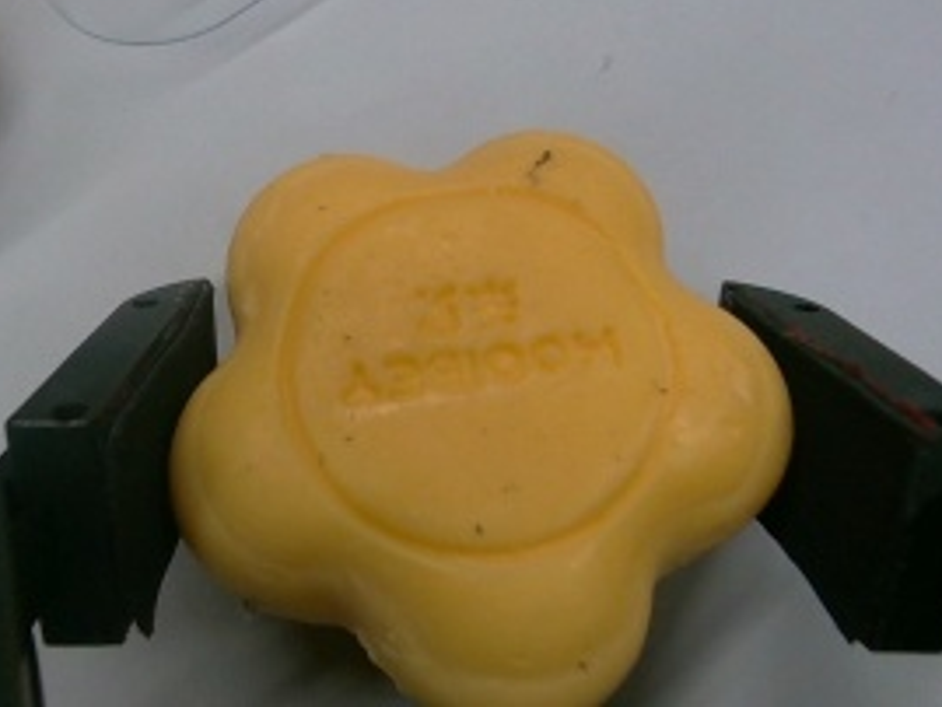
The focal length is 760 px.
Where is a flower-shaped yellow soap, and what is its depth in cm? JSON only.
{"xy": [485, 411], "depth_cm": 6.5}
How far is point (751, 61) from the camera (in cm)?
13.1
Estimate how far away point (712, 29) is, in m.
0.13
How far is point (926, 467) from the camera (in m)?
0.06
